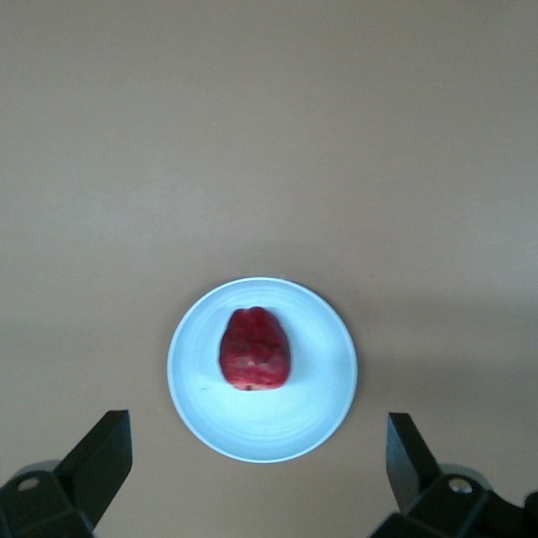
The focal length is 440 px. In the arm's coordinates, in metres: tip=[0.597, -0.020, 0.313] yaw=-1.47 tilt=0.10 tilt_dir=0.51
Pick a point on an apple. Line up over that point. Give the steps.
Apple: at (256, 351)
Spot straight below the gripper: (287, 336)
Error right in the image: about -0.029 m
Error up in the image: about -0.010 m
Image right, in the arm's axes = (cos(yaw), sin(yaw)) = (cos(-1.47), sin(-1.47)) = (0.101, -0.995)
Image up, in the arm's axes = (-sin(yaw), cos(yaw)) = (0.995, 0.101)
Move = error right * image right + error up * image up = -0.029 * (0.101, -0.995) + (-0.010) * (0.995, 0.101) = (-0.013, 0.028) m
Target = tip + move = (0.597, -0.020) + (-0.013, 0.028) = (0.584, 0.008) m
Distance to move = sqrt((-0.013)^2 + 0.028^2) = 0.031 m
Lined up before moving (within 0.02 m)? 0.031 >= 0.02, so no
